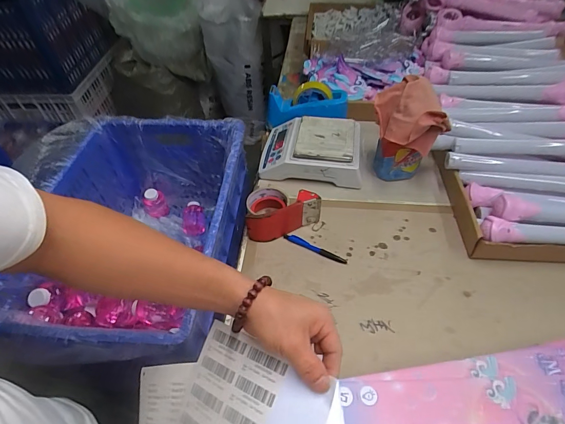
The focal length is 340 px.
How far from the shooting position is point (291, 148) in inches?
29.72

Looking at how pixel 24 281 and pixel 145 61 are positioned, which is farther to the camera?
pixel 145 61

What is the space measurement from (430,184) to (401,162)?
0.09 metres

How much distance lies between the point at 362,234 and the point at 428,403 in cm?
32.6

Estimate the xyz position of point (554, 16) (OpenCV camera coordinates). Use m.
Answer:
(0.868, -0.625, 1.089)

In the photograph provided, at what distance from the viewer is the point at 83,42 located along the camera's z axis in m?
1.86

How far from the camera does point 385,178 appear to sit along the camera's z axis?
2.511 ft

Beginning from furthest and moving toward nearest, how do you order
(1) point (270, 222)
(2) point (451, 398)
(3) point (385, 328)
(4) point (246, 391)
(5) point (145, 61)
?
(5) point (145, 61), (1) point (270, 222), (3) point (385, 328), (2) point (451, 398), (4) point (246, 391)

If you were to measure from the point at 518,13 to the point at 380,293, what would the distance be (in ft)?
3.57

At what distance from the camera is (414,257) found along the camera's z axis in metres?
0.63

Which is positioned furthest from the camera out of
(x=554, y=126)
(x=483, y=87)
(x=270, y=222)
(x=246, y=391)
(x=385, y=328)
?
(x=483, y=87)

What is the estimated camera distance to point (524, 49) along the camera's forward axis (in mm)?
951

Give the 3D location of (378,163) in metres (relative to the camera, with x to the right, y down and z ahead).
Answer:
(0.212, -0.107, 0.755)

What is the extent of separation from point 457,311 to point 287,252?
0.30 metres

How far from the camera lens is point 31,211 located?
28.6cm

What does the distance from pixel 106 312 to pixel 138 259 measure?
0.32 metres

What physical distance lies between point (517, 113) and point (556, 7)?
640mm

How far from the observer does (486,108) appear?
779 mm

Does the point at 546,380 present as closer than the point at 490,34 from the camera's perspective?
Yes

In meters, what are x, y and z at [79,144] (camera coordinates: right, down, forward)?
(-0.432, -0.144, 0.729)

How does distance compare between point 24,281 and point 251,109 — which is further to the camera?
point 251,109

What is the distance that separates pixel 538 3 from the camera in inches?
42.64

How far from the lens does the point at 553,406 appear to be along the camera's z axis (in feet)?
1.27
